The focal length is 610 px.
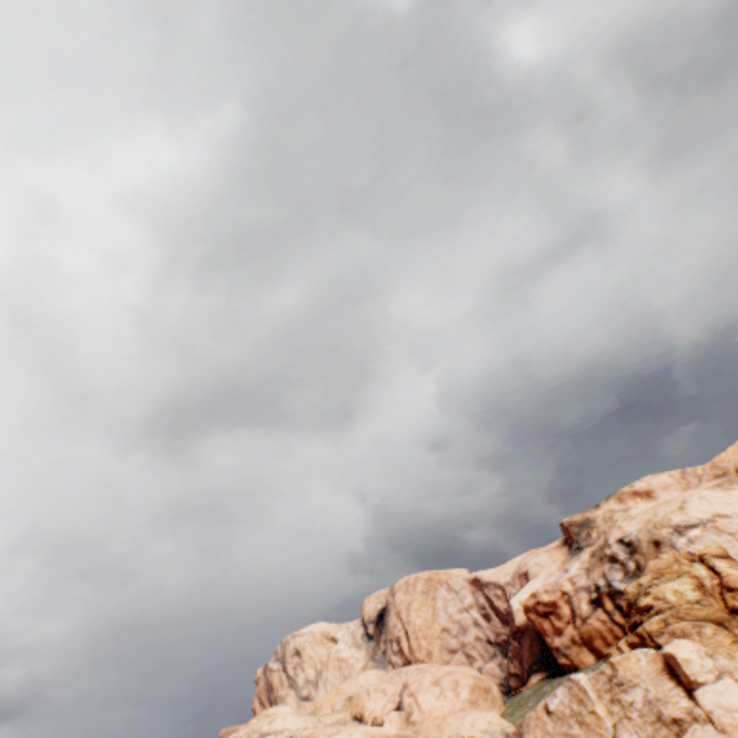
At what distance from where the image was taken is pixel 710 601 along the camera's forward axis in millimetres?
31365

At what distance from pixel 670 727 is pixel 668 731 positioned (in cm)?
20

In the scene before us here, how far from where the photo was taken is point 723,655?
29203 mm

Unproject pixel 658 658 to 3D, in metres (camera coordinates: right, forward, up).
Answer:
(14.40, 29.41, -14.73)

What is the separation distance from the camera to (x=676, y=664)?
92.0ft

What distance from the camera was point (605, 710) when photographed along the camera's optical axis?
1078 inches

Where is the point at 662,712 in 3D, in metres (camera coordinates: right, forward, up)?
(13.66, 27.14, -16.25)

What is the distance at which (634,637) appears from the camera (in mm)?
32634

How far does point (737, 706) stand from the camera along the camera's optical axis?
84.4 feet

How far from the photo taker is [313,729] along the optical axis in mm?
72922

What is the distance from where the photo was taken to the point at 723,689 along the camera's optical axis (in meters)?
26.4

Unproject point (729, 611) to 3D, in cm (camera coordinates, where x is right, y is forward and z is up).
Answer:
(1841, 3084, -1274)

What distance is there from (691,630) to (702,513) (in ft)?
171

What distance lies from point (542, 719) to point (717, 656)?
359 inches

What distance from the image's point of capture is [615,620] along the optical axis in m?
76.4
